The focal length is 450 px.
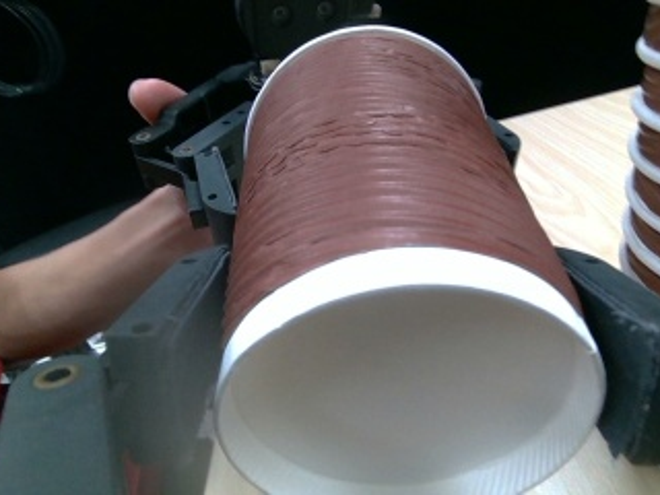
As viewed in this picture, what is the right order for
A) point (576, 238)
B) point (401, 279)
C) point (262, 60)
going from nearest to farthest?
point (401, 279), point (262, 60), point (576, 238)

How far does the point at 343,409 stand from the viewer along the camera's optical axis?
74 millimetres

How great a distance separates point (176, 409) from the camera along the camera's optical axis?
0.225 ft

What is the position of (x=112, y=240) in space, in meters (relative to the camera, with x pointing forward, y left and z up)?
(0.316, 0.151, 0.005)

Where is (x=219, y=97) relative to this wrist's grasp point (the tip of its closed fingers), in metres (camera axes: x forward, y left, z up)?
(0.078, 0.059, 0.069)

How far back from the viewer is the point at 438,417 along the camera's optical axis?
7.6 centimetres

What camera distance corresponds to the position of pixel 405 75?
9.4cm

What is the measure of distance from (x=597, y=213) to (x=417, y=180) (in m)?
0.305

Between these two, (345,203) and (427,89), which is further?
(427,89)

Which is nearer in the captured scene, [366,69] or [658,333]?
[658,333]

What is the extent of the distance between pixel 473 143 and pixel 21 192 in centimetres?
110.2

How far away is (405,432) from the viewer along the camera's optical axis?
0.078 meters

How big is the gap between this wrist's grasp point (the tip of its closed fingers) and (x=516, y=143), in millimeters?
80

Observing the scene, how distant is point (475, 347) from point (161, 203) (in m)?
0.281

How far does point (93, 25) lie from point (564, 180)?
92.6 centimetres

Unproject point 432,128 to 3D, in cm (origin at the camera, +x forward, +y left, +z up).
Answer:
(8.1, -1.9, 2.1)

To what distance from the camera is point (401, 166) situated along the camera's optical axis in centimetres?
7.1

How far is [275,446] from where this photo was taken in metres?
0.078

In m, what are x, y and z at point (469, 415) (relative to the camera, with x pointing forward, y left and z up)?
(0.076, -0.024, -0.029)

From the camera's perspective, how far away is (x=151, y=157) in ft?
0.548

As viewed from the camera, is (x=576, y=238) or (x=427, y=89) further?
(x=576, y=238)

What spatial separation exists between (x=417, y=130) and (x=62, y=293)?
322mm

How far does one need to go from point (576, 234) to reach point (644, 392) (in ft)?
0.872

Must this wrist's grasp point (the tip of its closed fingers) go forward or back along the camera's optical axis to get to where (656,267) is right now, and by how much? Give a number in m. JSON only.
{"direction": "forward", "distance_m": 0.019}

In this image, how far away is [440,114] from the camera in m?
0.086

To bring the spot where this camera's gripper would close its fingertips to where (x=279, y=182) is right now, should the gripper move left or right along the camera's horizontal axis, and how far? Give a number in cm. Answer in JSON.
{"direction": "left", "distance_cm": 2.2}

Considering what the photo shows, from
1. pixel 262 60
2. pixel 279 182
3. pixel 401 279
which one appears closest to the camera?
pixel 401 279
